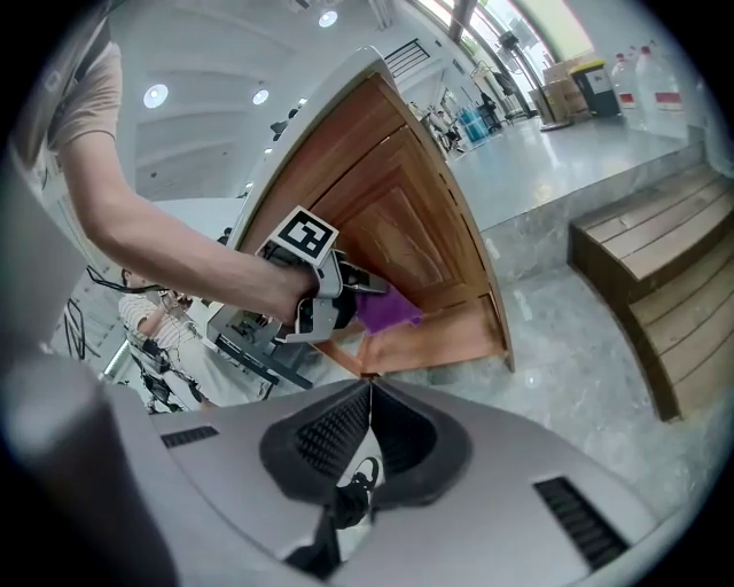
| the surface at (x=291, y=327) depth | 20.4 cm |
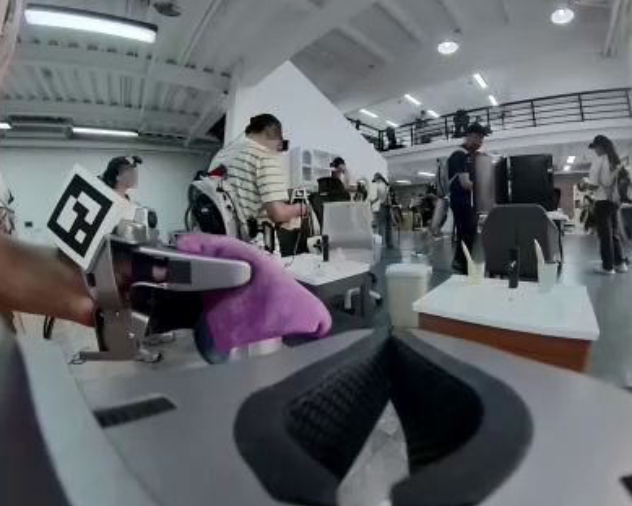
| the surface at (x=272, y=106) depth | 372.5 cm |
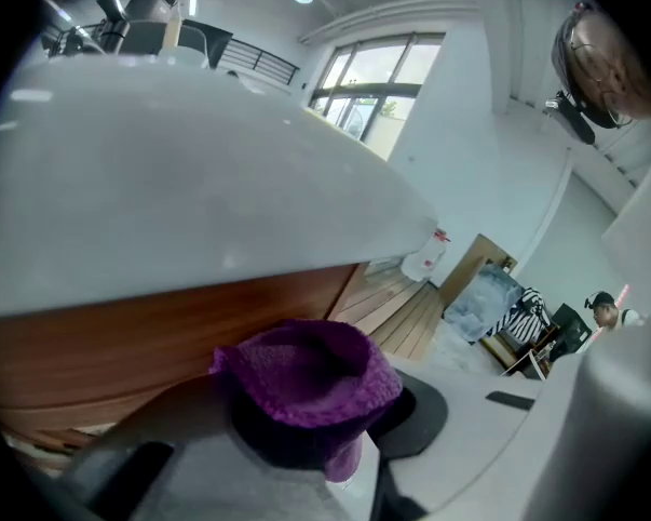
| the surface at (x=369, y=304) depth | 97.4 cm |
